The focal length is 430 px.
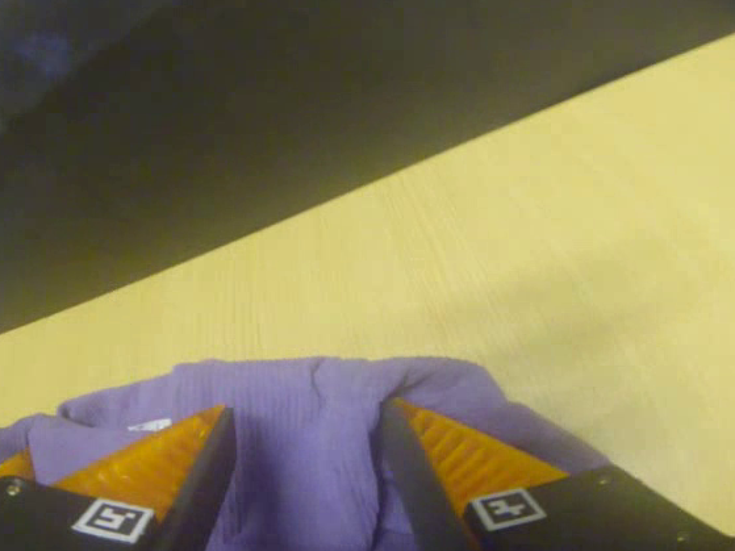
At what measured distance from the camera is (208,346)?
10.28 inches

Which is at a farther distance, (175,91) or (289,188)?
(289,188)

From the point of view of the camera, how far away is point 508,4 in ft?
0.689

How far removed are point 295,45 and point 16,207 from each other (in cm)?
26.3

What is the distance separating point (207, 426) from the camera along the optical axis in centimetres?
14.2

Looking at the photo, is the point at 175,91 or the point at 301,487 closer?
the point at 301,487

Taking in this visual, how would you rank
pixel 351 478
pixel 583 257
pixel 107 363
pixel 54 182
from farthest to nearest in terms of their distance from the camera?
pixel 107 363
pixel 54 182
pixel 583 257
pixel 351 478

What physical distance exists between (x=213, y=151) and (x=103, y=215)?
0.112m

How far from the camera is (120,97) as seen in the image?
0.205 meters

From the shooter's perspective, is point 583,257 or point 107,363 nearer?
point 583,257

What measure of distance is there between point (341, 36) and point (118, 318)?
30.4cm

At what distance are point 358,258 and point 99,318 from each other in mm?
248

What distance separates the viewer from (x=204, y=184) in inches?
10.87

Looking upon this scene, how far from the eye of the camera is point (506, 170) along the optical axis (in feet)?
0.868

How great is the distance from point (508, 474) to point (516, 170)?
0.219m

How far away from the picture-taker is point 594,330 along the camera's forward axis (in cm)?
17.9

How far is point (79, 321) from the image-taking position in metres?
0.334

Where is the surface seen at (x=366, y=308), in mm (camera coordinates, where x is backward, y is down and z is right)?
(-238, 21, 0)

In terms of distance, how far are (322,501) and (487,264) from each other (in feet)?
0.516

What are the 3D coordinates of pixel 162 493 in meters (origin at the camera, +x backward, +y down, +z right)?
(-0.088, 0.068, -0.049)

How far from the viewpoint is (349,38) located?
21.2 centimetres

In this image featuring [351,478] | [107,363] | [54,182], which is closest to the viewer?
[351,478]

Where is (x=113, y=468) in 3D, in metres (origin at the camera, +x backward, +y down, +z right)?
(-0.096, 0.068, -0.070)
